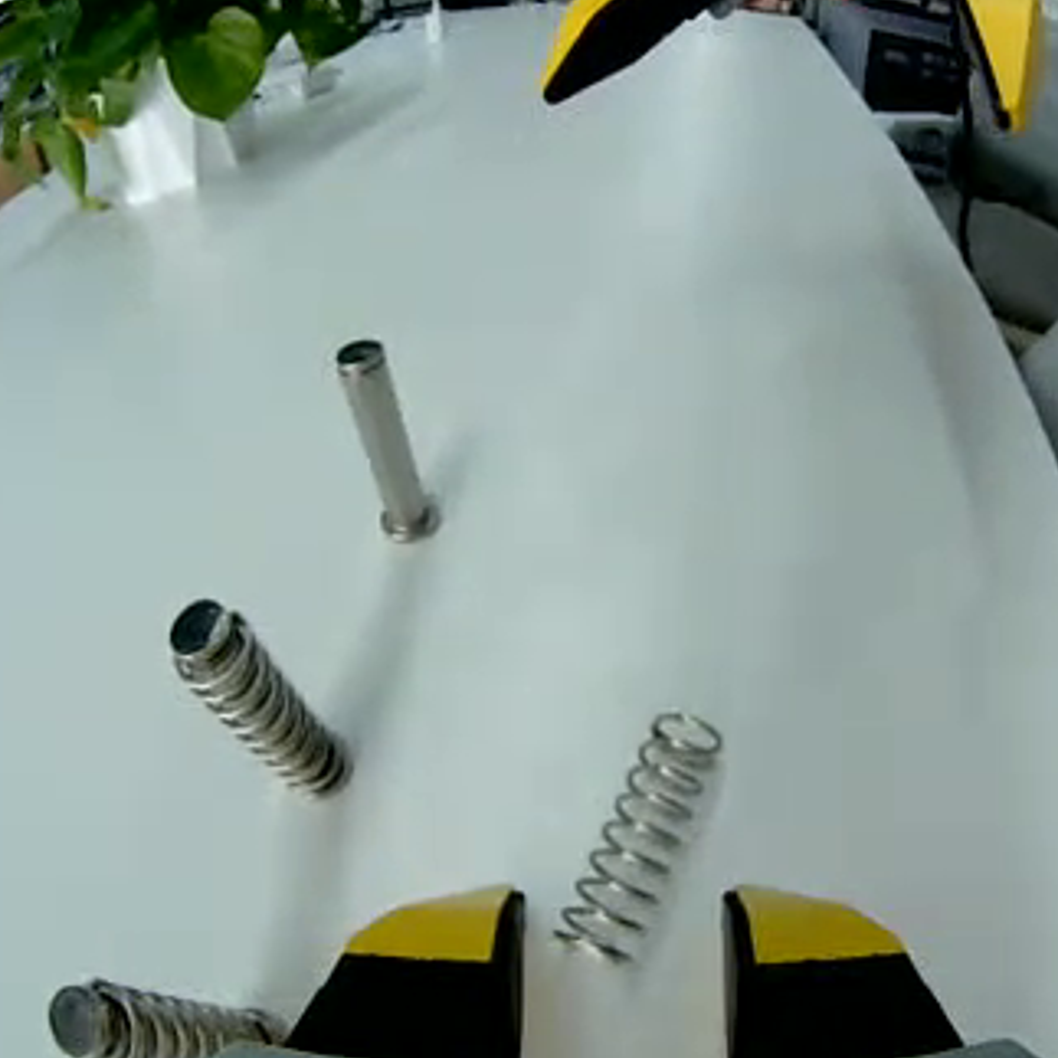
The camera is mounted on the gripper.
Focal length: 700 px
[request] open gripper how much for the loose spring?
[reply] roughly 1.7 cm
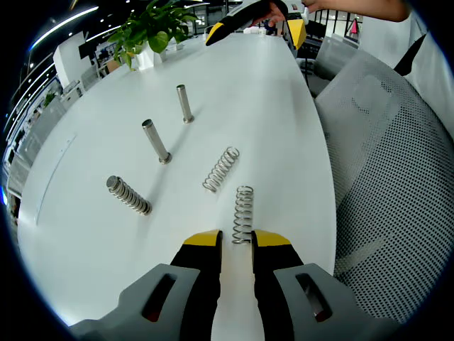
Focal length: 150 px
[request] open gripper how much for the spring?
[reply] roughly 1.7 cm
